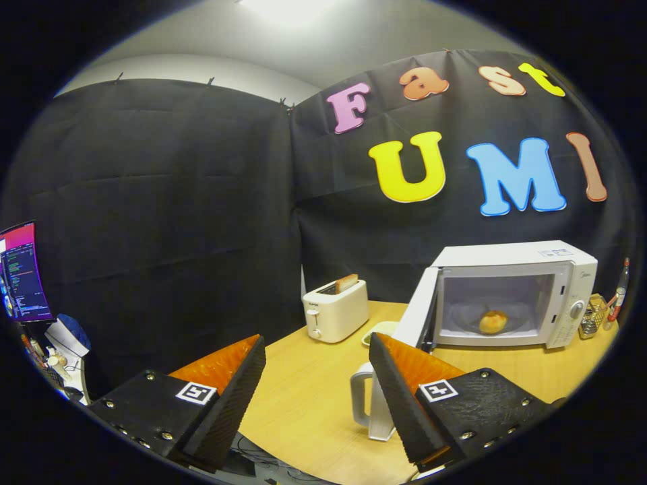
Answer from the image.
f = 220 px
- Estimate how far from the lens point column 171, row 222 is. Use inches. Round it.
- 25 in
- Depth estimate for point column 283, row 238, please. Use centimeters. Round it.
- 101 cm
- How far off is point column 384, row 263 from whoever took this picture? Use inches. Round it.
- 35 in
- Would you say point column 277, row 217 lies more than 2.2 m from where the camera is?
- no
